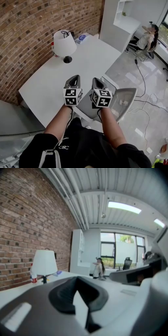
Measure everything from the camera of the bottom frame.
Is the gap between the camera and the small red can at (34, 279) smaller than 0.19m? (Y/N)

N.

Less than 0.62m between the lens and point (68, 229)? (Y/N)

N.

Point (86, 206) and point (82, 261): which is further from the camera?

point (82, 261)

From where the camera stands, is point (60, 217) or point (115, 240) closer?

point (60, 217)

Which is farther from the spot the photo was taken from, point (101, 219) or point (106, 266)?

point (106, 266)

Q: distance between the small red can at (34, 279) and point (115, 240)? Report lengths in m.

3.70

